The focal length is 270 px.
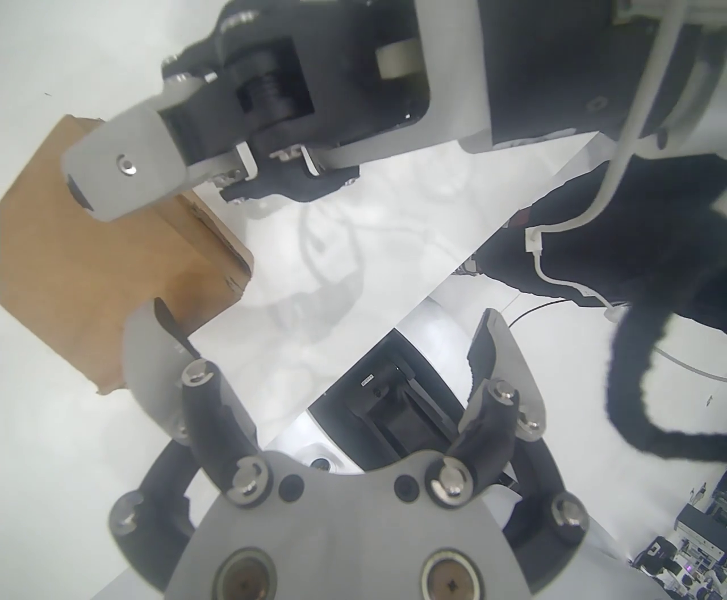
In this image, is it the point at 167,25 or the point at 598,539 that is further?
the point at 598,539

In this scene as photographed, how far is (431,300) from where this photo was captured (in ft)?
2.346

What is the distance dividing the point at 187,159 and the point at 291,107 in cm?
2.9

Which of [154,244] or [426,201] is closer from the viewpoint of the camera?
[154,244]

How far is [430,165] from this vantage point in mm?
227

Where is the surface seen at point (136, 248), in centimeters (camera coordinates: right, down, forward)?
(-8.5, -2.0, 10.3)

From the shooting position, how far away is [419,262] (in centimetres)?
24.6

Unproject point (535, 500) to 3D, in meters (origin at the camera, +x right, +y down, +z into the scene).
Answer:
(0.047, 0.052, 0.066)

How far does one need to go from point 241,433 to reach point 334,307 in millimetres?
163

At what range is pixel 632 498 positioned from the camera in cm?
210.4

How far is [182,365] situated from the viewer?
0.260 feet

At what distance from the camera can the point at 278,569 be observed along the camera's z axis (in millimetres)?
46

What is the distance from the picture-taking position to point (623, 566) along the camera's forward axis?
240 millimetres

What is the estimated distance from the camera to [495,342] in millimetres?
104

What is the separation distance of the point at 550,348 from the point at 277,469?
1813mm

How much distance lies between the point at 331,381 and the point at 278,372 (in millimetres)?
50

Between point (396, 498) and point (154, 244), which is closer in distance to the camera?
point (396, 498)

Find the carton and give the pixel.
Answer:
(84, 243)
